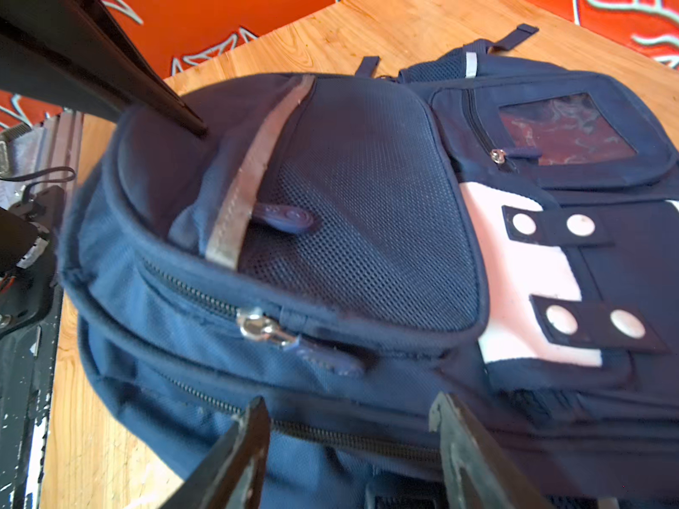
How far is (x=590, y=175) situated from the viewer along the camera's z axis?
7.83 inches

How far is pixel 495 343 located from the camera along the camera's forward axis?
135 mm

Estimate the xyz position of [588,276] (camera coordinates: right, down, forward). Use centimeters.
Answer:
(14.2, 1.2, 15.5)

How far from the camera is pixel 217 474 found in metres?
0.065

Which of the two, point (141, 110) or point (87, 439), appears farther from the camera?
point (87, 439)

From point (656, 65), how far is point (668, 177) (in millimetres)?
226

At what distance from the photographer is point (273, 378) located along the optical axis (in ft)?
0.368

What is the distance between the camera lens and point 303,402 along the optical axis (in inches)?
4.43

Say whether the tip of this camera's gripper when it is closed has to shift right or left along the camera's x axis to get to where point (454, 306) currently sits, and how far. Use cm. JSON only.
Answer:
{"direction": "right", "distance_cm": 4.5}

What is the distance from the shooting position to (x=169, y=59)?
1.789 ft

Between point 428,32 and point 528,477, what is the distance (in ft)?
1.702

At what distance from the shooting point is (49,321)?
31.4 centimetres

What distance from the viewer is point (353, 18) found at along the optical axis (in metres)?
0.494

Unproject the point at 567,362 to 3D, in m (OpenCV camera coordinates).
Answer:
(0.109, 0.048, 0.131)

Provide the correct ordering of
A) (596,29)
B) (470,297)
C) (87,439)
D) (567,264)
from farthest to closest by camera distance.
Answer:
1. (596,29)
2. (87,439)
3. (567,264)
4. (470,297)

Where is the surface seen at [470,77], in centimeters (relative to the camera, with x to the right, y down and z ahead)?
(13.7, -17.3, 28.4)

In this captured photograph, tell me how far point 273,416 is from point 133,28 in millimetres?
660

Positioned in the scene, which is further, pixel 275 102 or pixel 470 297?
pixel 275 102

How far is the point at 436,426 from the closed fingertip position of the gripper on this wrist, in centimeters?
3.2

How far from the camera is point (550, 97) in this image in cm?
25.0

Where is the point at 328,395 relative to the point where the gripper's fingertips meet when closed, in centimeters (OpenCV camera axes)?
(-0.8, 0.4, 1.8)

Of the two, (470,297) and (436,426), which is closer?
(436,426)

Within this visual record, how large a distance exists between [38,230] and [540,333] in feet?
1.684

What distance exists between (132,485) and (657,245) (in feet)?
1.278

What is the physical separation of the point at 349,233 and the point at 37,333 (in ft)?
1.221

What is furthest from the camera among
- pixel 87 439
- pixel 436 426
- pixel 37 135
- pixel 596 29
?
pixel 37 135

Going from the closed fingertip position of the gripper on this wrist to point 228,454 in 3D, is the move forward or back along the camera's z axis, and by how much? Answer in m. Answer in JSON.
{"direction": "back", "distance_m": 0.025}
